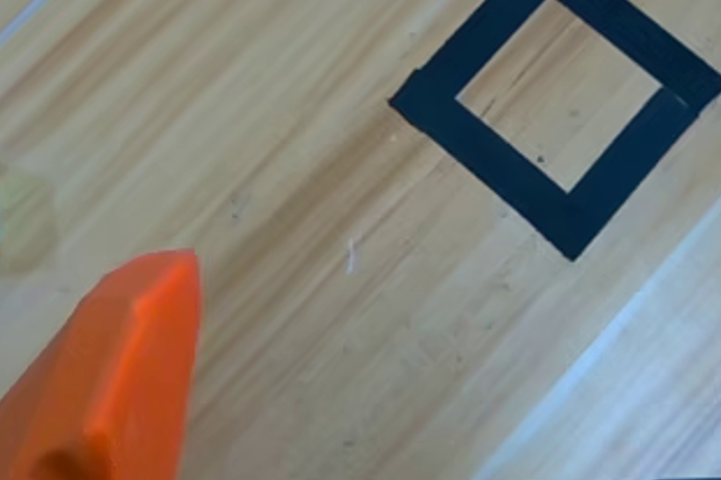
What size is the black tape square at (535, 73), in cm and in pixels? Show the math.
Real span ~ 10.1 cm
Opposite edges: (469, 17), (649, 171)
Span in the image = sqrt((649 - 469)**2 + (171 - 17)**2) = 237 px
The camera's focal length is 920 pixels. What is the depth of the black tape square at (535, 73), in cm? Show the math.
Depth = focal length * real span / span in the image = 920 * 10.1 / 237 = 39.2 cm
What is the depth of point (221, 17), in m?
0.405
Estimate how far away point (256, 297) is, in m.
0.376
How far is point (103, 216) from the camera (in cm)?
39.0
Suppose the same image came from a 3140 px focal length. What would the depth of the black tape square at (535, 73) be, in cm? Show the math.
Depth = focal length * real span / span in the image = 3140 * 10.1 / 237 = 133.8 cm
